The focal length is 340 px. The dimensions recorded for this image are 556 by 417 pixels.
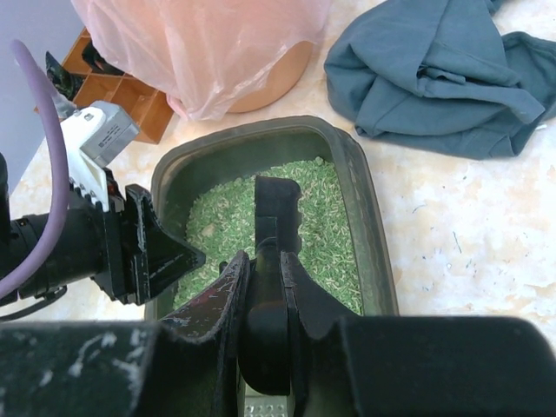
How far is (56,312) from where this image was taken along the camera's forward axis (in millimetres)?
493

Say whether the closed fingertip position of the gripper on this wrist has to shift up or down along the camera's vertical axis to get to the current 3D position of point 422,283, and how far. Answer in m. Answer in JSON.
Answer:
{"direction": "down", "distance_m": 0.058}

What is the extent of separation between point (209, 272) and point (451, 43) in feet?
1.324

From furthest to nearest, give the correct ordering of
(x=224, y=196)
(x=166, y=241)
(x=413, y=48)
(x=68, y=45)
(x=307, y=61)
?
(x=68, y=45) → (x=307, y=61) → (x=224, y=196) → (x=413, y=48) → (x=166, y=241)

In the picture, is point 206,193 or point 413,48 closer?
point 413,48

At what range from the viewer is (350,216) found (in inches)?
12.28

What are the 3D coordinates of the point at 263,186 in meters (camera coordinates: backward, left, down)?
(-0.192, 0.008, -0.014)

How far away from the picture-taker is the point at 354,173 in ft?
1.072

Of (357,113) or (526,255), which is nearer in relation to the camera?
(526,255)

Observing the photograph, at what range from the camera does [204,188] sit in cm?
47.2

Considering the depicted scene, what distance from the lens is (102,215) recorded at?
0.808 ft

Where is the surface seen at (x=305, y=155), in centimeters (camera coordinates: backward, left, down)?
(-43.6, -3.5, -7.2)

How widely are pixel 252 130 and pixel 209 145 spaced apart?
51 mm

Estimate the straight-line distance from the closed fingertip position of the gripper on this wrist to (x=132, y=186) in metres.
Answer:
0.163

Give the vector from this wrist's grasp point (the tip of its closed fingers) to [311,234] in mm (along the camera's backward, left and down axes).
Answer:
(-253, -43, 8)

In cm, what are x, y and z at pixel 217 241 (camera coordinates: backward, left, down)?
(-43.0, 7.6, 3.7)

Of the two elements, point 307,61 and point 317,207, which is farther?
point 307,61

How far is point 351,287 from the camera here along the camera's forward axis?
363mm

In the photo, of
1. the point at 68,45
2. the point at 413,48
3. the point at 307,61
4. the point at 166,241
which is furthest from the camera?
the point at 68,45

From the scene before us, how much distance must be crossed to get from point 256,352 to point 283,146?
1.113 ft

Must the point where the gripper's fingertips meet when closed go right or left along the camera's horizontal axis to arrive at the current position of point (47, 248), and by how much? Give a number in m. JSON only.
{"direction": "left", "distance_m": 0.133}

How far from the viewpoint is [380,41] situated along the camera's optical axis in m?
0.398

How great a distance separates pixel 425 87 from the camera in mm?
370

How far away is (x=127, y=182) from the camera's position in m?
0.544

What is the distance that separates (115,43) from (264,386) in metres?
0.443

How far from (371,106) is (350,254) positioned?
0.585 feet

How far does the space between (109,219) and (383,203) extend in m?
0.298
